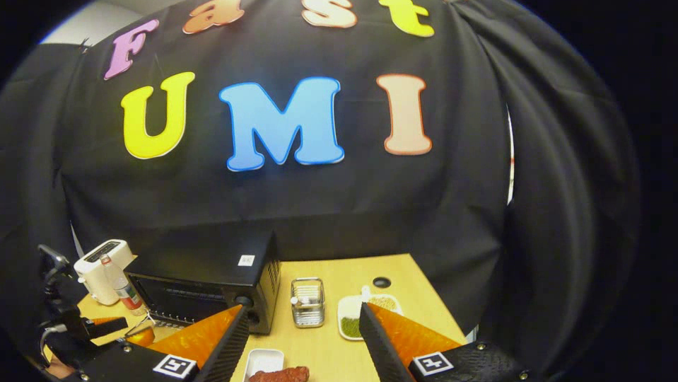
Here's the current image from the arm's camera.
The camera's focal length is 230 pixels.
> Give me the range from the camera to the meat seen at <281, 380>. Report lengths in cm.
The meat seen at <281, 380> sits about 22.8 cm away.
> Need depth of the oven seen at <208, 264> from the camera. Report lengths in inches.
I'd say 14.8 in.
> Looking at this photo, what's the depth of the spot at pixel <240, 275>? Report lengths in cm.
35.4 cm from the camera.
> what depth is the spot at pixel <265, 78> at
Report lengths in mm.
557 mm or so.
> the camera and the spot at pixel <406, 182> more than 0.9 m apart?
no
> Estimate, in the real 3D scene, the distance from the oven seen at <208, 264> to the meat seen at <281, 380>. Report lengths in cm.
~29.3 cm
